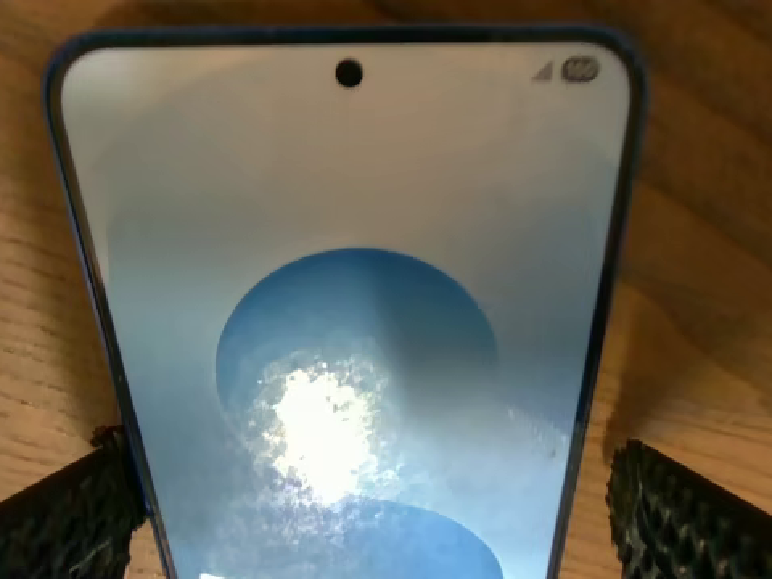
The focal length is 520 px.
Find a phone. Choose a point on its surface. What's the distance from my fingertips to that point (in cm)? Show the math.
Where the fingertips would meet: at (373, 475), depth ≈ 9.5 cm
Phone: at (348, 185), depth ≈ 7.2 cm
Forward = object depth - fingertip depth = 7.2 - 9.5 = -2.3 cm
Right of the fingertips ≈ -0.3 cm
Down from the fingertips ≈ -4.8 cm
Straight-line distance = √(forward² + right² + down²) = √((-2.3)² + (-0.3)² + (-4.8)²) = 5.3 cm
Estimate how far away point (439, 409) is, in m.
0.09
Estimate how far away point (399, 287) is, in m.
0.08
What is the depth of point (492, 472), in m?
0.09
